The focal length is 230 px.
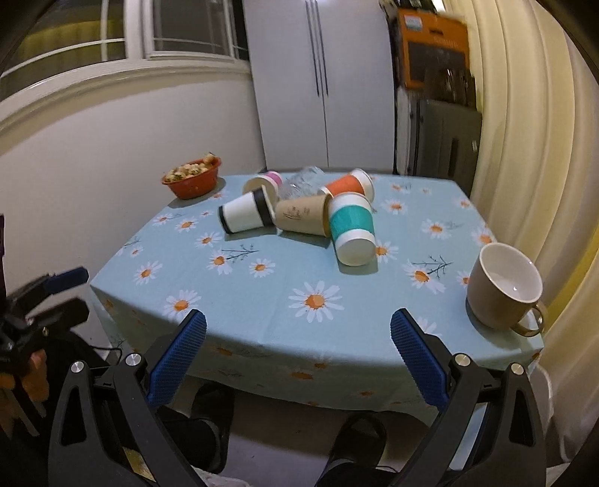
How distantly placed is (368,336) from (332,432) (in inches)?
16.64

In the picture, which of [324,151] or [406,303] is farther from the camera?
[324,151]

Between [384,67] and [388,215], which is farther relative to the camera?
[384,67]

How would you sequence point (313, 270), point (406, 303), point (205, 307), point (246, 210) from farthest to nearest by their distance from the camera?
point (246, 210) → point (313, 270) → point (205, 307) → point (406, 303)

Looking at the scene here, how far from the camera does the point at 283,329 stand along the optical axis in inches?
9.77

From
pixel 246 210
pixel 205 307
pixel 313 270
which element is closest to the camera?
pixel 205 307

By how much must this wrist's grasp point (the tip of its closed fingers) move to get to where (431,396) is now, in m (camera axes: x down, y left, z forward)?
(0.017, -0.048, -0.069)

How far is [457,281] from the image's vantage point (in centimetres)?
26.2

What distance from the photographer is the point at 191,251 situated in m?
0.390

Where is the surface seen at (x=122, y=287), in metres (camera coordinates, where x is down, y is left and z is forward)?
(0.069, 0.315, 0.326)

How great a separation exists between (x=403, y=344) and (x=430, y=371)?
0.027 metres

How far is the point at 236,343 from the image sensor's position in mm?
244

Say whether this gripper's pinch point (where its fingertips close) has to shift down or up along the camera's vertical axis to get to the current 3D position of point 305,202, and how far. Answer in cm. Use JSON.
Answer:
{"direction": "up", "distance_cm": 11.0}

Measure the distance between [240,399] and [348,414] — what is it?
0.969ft

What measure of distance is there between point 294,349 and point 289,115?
167.1 centimetres

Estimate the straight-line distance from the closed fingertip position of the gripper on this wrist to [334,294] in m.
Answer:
0.160

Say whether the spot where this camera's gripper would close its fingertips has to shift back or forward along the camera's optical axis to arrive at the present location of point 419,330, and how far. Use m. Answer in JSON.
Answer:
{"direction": "back", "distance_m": 0.044}

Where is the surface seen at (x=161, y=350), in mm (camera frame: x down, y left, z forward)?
(40, 53, 73)

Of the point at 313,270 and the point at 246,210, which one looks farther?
the point at 246,210

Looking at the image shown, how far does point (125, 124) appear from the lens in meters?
0.576

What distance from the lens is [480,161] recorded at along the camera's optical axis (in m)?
0.858

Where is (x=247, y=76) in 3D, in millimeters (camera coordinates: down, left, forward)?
(-1288, 367, 1328)

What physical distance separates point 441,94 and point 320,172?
3.299 ft

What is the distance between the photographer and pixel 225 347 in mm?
261

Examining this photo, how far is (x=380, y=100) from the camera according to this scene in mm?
1264

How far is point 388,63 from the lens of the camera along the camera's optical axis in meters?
1.068

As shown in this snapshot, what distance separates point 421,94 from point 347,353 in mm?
1399
